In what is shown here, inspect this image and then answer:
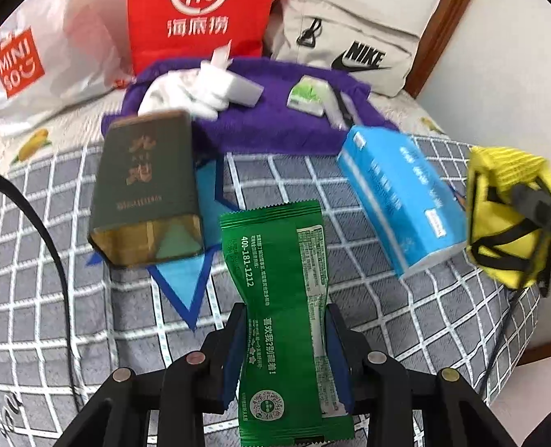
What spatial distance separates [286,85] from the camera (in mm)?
366

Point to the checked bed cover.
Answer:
[44,290]

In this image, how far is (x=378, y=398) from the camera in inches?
2.16

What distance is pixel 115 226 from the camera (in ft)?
0.423

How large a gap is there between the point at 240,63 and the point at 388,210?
323 millimetres

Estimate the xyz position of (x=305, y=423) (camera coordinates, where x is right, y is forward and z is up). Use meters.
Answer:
(0.013, 0.085, -0.088)

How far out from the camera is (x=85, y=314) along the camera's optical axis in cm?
14.2

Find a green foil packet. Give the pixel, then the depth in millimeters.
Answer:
(285, 314), 113 millimeters

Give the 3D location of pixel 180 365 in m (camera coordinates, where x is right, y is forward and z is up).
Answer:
(-0.032, 0.068, -0.045)

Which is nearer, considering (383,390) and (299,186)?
(383,390)

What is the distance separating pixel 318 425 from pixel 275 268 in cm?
7.9

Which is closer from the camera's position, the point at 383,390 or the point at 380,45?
the point at 383,390

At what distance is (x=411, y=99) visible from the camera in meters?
0.511

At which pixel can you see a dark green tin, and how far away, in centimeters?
[146,192], 14.5 centimeters

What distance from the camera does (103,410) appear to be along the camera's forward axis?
45 mm

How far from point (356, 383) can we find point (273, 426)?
0.053 meters

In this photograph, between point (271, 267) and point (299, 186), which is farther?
point (299, 186)

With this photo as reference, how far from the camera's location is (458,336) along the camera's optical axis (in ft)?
0.612

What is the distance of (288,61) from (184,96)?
0.234 m

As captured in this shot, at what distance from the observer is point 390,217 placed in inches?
8.40
